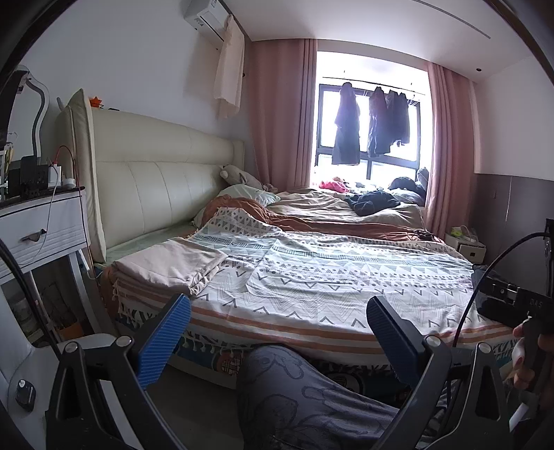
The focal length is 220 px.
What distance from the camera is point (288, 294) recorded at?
1.948ft

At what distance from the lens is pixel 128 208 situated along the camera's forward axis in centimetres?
79.5

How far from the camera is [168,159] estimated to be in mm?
1130

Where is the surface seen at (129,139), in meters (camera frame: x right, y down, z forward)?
(-0.702, -0.418, 0.801)

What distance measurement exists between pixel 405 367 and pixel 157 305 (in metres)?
0.587

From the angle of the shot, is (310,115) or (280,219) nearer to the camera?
(280,219)

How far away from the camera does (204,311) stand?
47.7 centimetres

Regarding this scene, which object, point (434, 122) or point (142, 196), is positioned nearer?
point (142, 196)

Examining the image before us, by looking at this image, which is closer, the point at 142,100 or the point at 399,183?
the point at 142,100

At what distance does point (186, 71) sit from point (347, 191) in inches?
74.92

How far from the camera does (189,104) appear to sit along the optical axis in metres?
1.370

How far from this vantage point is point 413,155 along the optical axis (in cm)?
254.6

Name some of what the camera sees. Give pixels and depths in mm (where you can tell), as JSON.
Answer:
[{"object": "patterned bedspread", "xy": [348, 277], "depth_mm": 731}, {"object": "white bedside table", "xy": [37, 228]}, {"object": "grey-trousered knee", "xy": [299, 393]}, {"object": "cream headboard", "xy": [156, 186], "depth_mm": 973}, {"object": "folded beige garment", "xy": [173, 265], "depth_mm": 639}]

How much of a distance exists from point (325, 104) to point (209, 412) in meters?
3.219

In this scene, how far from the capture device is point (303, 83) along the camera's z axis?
5.840 ft

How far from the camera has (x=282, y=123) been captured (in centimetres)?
191.7

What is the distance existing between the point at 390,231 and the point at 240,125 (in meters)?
1.724

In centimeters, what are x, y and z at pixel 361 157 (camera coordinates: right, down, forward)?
(113.9, -92.8, 268.4)
